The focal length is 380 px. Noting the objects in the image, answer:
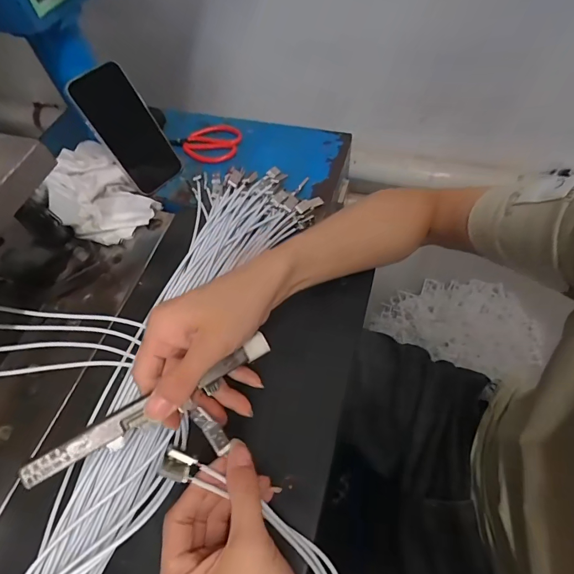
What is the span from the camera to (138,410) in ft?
0.880

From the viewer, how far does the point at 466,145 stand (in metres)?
0.905

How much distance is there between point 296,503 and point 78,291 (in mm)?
322

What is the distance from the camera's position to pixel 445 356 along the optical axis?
96.0 cm

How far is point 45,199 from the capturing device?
43.3cm

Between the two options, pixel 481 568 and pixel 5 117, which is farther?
pixel 5 117

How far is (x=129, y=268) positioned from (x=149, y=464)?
0.764ft

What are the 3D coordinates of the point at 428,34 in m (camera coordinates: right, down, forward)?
(0.212, -0.379, 0.563)

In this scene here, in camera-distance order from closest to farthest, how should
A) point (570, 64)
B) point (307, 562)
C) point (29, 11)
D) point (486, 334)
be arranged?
point (307, 562) < point (29, 11) < point (570, 64) < point (486, 334)

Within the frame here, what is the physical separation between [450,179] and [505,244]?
630 millimetres

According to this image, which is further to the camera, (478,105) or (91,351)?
(478,105)

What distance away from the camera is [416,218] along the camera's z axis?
1.283 ft

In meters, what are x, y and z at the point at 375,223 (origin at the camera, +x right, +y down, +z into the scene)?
(0.090, -0.065, 0.383)

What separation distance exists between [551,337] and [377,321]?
1.444ft

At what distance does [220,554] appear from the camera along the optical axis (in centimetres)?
23.7

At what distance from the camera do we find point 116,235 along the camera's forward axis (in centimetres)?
46.7

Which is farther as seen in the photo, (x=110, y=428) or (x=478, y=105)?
(x=478, y=105)

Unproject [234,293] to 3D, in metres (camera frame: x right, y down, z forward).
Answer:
(-0.039, 0.005, 0.279)

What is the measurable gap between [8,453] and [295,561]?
0.283 meters

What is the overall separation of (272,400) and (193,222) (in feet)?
0.819

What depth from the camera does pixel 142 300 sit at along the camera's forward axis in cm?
42.2

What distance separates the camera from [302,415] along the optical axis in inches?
13.60

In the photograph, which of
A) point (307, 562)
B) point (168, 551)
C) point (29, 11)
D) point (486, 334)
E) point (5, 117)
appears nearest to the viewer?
point (168, 551)
